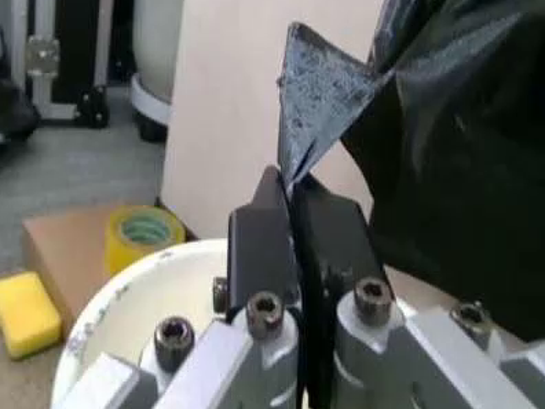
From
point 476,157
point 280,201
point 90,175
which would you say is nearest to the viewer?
point 280,201

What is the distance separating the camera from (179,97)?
2.657ft

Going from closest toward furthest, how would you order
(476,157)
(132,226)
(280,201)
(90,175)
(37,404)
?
(280,201) → (476,157) → (37,404) → (132,226) → (90,175)

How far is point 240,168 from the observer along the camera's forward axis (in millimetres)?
721

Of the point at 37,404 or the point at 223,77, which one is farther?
the point at 223,77

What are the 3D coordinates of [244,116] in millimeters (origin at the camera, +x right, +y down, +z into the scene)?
(-46, -104, 702)

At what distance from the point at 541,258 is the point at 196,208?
1.792 ft

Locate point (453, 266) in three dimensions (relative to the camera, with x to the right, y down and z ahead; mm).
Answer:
(184, 47, 472)

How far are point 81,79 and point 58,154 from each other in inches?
7.63

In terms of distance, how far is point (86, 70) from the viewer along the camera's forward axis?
3.718 feet

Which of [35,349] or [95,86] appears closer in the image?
[35,349]

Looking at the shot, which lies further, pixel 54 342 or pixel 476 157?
pixel 54 342

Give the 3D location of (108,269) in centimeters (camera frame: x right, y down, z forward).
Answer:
(-25.1, 7.4, 66.4)

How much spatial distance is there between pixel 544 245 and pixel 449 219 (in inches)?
3.20

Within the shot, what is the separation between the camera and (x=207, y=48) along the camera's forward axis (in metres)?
0.745

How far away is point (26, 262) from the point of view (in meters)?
0.695

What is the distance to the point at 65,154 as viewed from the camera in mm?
1033

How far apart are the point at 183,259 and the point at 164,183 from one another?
57.3 cm

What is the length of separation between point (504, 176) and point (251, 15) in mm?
399

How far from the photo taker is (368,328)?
0.088 m

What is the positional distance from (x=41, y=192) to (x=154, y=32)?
0.434 m

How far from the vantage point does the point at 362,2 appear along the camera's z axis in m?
0.545

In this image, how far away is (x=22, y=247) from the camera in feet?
2.332
